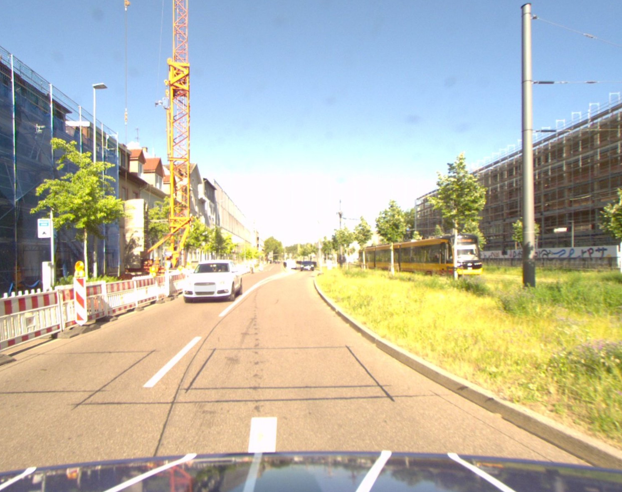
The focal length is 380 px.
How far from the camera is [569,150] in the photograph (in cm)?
6444

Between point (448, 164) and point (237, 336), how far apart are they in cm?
1416

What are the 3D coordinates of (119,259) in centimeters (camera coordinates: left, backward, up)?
(1265, -2320, -88)

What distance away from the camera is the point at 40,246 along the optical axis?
596 inches

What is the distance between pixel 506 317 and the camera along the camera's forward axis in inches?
327

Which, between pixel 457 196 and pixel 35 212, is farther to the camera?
pixel 457 196

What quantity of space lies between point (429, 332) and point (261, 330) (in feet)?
12.0

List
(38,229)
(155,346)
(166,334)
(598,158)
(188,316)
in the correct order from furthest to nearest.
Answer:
(598,158) → (38,229) → (188,316) → (166,334) → (155,346)

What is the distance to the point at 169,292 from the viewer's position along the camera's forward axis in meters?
15.1

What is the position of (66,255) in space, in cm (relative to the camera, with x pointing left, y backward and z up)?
(1401, -1978, -52)

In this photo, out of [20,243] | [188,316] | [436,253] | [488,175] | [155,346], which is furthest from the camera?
[488,175]

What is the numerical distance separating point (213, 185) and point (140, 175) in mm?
32964

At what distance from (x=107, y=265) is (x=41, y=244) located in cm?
1003

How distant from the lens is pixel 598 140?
5900 centimetres

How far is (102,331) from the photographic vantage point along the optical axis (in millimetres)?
8973

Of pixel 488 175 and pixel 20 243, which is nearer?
pixel 20 243

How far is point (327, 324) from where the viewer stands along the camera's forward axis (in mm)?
9214

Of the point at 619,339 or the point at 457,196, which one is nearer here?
the point at 619,339

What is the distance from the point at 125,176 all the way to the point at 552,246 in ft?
213

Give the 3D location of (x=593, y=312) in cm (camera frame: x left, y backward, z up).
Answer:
(-616, -935, -150)

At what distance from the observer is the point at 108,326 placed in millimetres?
9509

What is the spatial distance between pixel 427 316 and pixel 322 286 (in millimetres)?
11306

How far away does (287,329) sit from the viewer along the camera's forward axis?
8686mm
